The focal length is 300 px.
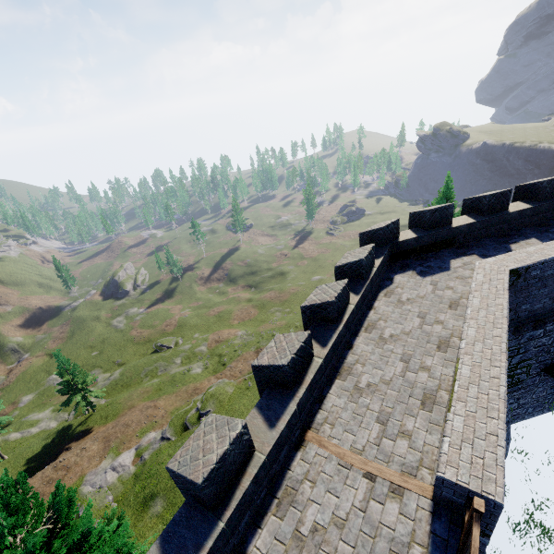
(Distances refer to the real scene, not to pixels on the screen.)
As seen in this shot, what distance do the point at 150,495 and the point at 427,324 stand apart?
2406 cm

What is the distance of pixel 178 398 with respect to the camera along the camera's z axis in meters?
37.1

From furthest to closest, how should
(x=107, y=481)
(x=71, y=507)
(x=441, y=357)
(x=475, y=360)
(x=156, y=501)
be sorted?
(x=107, y=481), (x=156, y=501), (x=71, y=507), (x=441, y=357), (x=475, y=360)

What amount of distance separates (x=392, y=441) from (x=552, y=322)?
1129 centimetres

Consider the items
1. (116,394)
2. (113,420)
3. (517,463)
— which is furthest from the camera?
(116,394)

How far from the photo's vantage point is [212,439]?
5820 mm

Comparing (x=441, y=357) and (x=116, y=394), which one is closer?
(x=441, y=357)

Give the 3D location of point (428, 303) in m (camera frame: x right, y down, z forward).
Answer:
(5.68, 1.01, 11.23)

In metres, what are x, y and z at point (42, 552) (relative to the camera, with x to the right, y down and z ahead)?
(-8.12, 9.53, 9.85)

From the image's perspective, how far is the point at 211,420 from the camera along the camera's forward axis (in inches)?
253

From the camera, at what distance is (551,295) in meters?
11.6

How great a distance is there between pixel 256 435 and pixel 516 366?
45.7 feet

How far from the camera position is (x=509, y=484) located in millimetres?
12258

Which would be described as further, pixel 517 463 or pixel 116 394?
pixel 116 394

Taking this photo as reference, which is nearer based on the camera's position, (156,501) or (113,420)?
(156,501)

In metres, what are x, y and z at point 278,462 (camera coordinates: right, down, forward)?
(0.02, 4.23, 6.67)

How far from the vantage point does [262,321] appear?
5533cm

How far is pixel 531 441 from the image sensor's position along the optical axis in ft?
42.3

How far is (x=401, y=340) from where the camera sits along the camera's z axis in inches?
387

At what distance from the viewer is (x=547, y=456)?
1232 centimetres

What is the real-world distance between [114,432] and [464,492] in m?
37.9

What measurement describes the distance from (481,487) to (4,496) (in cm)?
1334

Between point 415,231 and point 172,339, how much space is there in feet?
160
